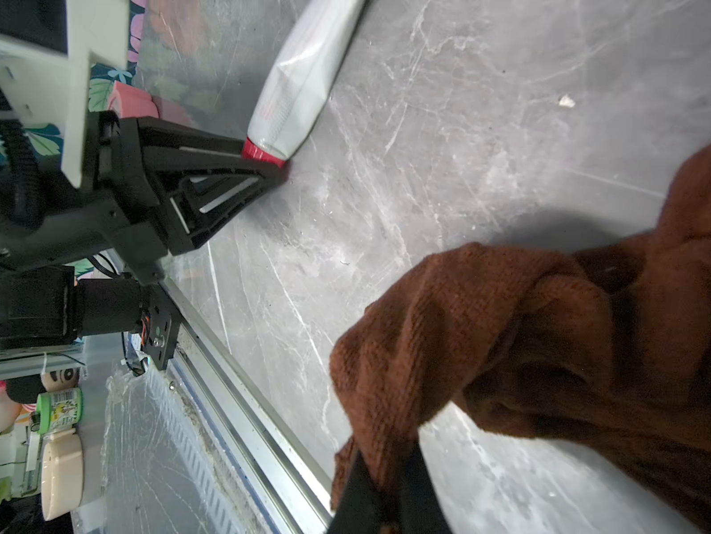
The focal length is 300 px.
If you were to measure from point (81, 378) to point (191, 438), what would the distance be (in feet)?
2.07

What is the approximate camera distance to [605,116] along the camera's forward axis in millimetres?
108

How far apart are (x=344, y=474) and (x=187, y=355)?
0.33 m

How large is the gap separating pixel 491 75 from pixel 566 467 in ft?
0.53

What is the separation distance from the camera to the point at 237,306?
283 millimetres

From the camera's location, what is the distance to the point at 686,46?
9.3cm

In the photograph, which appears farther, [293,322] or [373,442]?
[293,322]

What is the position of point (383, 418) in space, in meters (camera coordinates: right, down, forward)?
(0.007, 0.032, 0.068)

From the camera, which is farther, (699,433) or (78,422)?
(78,422)

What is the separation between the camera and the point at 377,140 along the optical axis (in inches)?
7.11

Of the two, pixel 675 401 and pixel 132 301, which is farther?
pixel 132 301

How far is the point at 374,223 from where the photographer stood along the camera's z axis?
181 mm

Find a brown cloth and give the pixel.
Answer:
(587, 346)

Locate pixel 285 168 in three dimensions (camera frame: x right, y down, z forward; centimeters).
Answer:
(-5.4, -7.3, 24.1)

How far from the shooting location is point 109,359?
22.40 inches

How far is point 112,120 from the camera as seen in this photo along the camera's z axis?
188 mm

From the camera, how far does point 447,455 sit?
0.484 ft

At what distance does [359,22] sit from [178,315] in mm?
337
